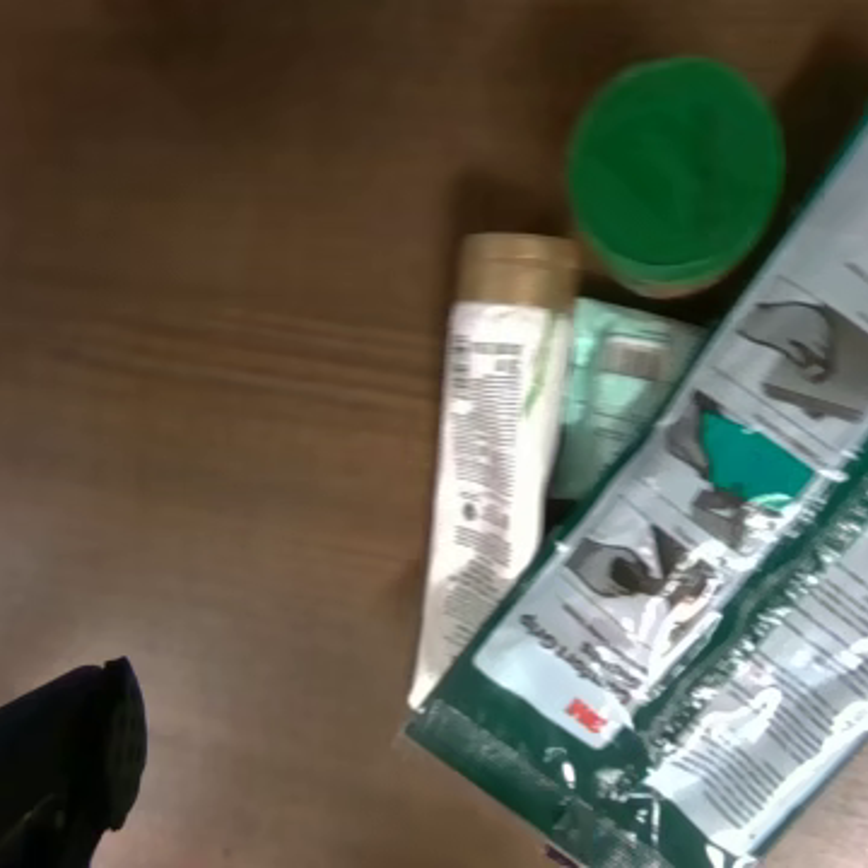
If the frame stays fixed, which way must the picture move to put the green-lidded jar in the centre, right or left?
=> Left
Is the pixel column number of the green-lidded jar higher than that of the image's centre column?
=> Yes
